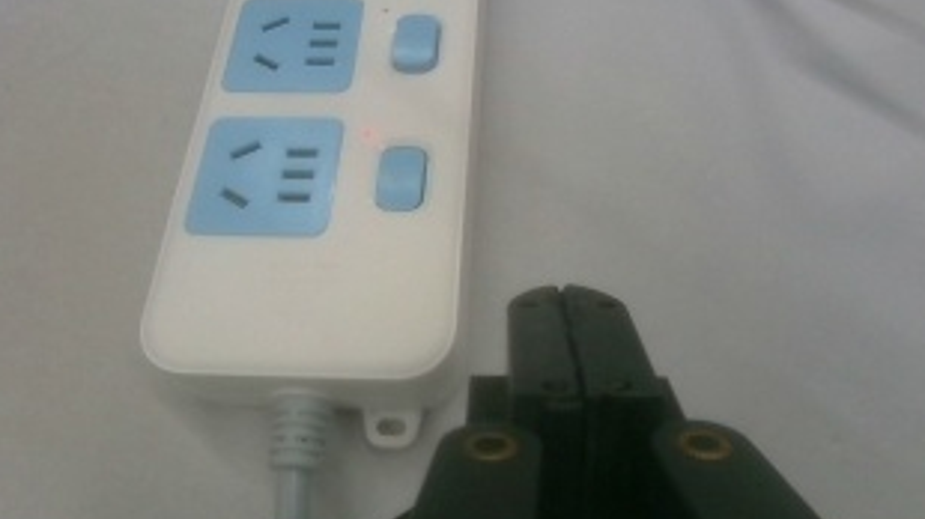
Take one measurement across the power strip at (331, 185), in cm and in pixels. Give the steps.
Actual size ≈ 6.9 cm
Edges: (184, 175), (467, 195)
Size in pixels = sqrt((467 - 184)^2 + (195 - 175)^2) = 284 px
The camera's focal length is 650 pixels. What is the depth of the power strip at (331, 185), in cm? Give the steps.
Distance = focal length * actual size / size in pixels = 650 * 6.9 / 284 = 15.8 cm
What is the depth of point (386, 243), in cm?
14.9
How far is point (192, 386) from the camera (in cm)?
14.3
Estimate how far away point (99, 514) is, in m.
0.15
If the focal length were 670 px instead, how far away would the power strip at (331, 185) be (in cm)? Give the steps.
Distance = focal length * actual size / size in pixels = 670 * 6.9 / 284 = 16.3 cm
